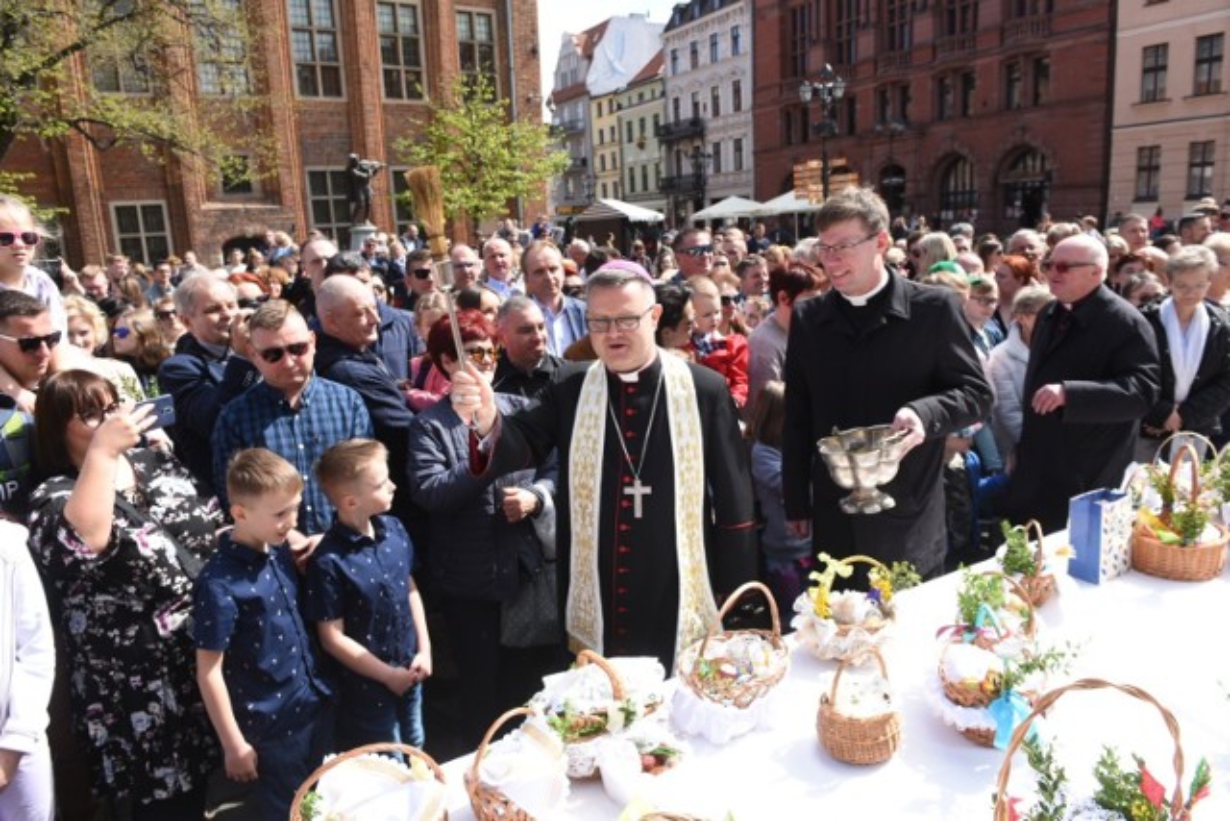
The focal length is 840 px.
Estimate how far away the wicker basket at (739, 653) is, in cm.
205.1
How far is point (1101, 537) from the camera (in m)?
2.801
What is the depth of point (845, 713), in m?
1.888
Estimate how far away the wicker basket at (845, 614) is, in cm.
234.0
